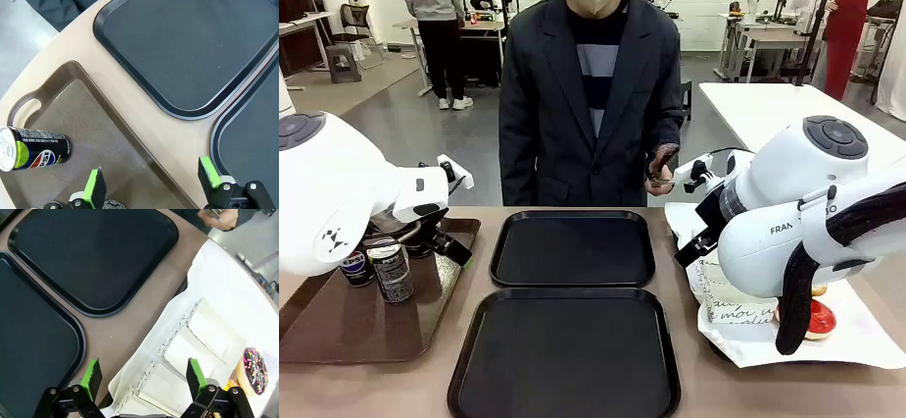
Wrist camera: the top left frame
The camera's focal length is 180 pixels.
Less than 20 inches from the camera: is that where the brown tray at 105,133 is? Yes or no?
yes
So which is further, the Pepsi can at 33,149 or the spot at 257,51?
The spot at 257,51 sits farther back.
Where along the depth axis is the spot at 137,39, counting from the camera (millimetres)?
It's roughly 269 millimetres from the lens.
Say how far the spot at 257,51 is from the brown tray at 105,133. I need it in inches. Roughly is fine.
Best guess: 11 inches.
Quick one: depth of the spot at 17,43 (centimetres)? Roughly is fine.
Somewhere near 106 centimetres.
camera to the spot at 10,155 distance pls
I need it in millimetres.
144 millimetres from the camera.
